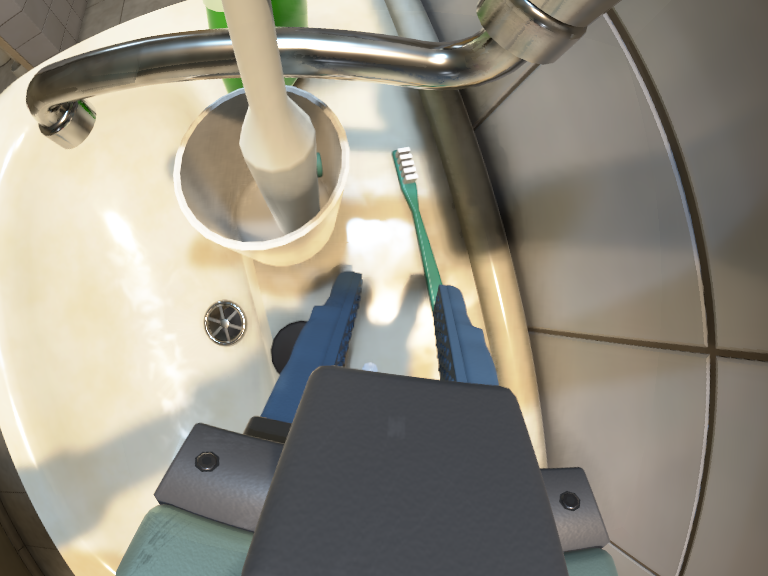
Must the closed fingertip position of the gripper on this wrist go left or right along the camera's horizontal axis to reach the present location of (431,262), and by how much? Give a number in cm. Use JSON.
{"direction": "right", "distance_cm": 2.4}

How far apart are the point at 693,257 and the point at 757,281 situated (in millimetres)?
30

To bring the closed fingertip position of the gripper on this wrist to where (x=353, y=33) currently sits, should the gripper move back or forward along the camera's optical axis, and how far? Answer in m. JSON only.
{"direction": "back", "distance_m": 0.083}

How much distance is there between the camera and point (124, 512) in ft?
0.749

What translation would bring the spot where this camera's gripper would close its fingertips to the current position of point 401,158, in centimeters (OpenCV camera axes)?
(0.4, -8.6, 4.7)

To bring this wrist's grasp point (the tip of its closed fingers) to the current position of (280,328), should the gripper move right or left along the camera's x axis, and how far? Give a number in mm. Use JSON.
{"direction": "left", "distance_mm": 72}

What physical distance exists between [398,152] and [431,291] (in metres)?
0.093

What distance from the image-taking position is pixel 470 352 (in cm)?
11.3

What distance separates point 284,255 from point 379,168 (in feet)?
0.351

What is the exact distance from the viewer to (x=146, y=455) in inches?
10.76

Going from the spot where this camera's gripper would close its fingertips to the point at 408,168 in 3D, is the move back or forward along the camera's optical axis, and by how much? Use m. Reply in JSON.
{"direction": "forward", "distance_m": 0.048}

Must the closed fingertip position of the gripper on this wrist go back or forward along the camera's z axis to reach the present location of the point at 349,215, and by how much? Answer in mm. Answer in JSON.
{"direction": "forward", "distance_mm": 57}

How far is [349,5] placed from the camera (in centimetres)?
22.9

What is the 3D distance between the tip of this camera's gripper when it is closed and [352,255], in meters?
0.067

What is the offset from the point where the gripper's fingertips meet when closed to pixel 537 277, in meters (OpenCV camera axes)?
(0.092, -0.010, 0.045)

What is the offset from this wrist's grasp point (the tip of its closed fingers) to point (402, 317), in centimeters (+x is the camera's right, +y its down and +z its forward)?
(0.5, 1.6, 6.1)

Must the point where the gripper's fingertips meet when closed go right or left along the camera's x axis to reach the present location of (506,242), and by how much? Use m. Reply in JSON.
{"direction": "right", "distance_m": 0.077}

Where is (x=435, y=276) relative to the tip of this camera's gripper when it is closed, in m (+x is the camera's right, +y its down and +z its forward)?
(0.027, -0.010, 0.059)

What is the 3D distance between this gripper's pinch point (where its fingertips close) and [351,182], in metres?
0.097

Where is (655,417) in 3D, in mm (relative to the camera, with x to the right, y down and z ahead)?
(133, 64, 129)
